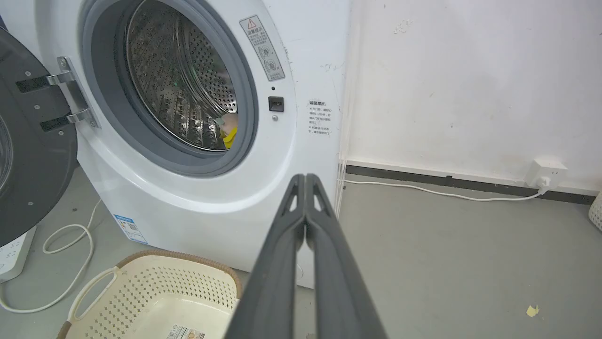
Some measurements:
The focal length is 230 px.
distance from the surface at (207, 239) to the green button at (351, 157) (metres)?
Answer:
I can't find the green button in this picture.
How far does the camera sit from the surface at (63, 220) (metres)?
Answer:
Estimated at 0.814 m.
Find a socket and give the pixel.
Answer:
(545, 173)
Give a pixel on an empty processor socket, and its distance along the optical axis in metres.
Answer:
I can't find the empty processor socket in this picture.
